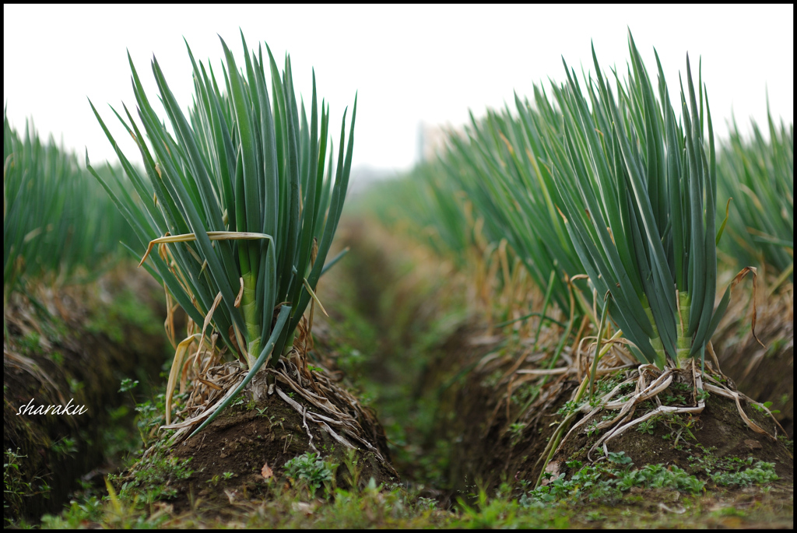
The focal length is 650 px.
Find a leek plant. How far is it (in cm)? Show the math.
Position in the image: (236, 205)
Opposite edges: (223, 40), (242, 387)
Span in the image = sqrt((242 - 223)^2 + (387 - 40)^2) = 348 px
Actual span ≈ 52.9 cm
Distance from the camera = focal length * actual span / span in the image = 650 * 52.9 / 348 = 98.8 cm
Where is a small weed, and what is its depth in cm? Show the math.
Position in the image: (309, 471)
Opposite edges: (283, 467), (331, 475)
Span in the image = sqrt((331 - 283)^2 + (475 - 467)^2) = 49 px
Actual span ≈ 6.6 cm
Distance from the camera = focal length * actual span / span in the image = 650 * 6.6 / 49 = 87.6 cm
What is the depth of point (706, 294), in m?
0.967
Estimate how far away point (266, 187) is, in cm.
95.9
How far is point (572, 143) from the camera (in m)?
1.034
